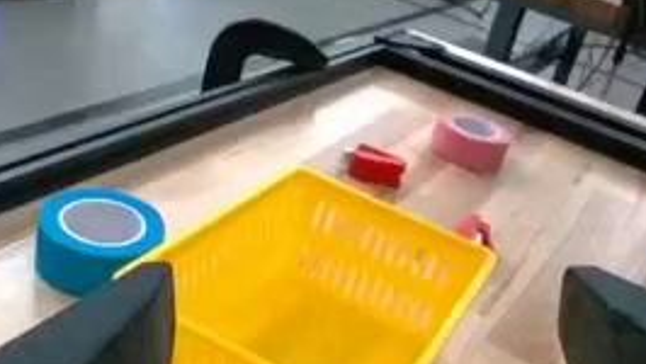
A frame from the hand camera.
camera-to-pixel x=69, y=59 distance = 275.9 cm
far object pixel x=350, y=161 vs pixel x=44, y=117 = pixel x=44, y=117
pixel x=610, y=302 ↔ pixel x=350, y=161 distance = 47.6 cm
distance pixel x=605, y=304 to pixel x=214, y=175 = 43.3 cm
